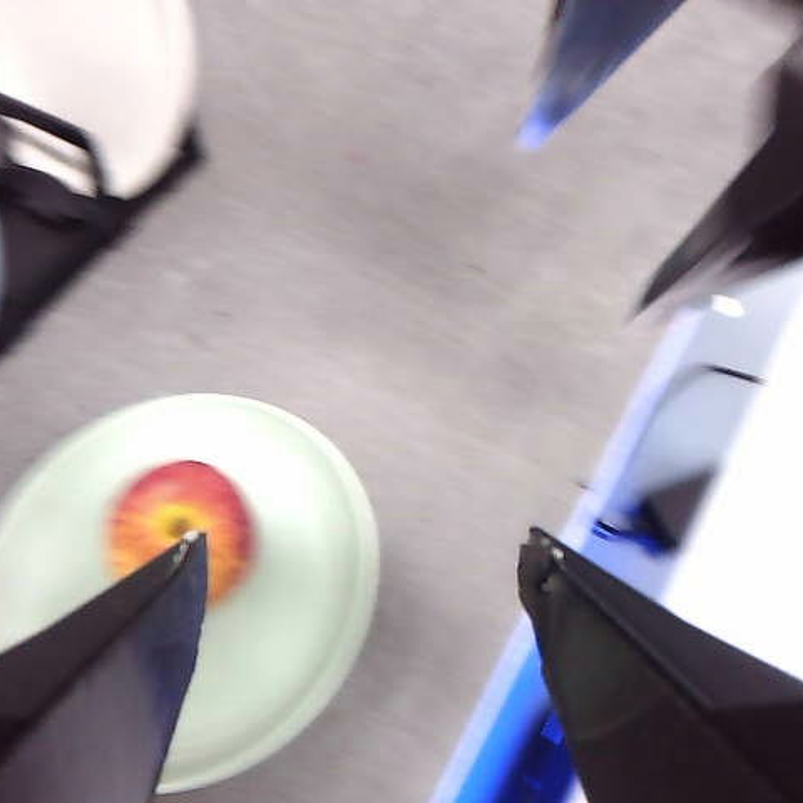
Compared with the jaws, the apple is off to the left.
The approach depth from the fingertips to the apple is about 22 cm.
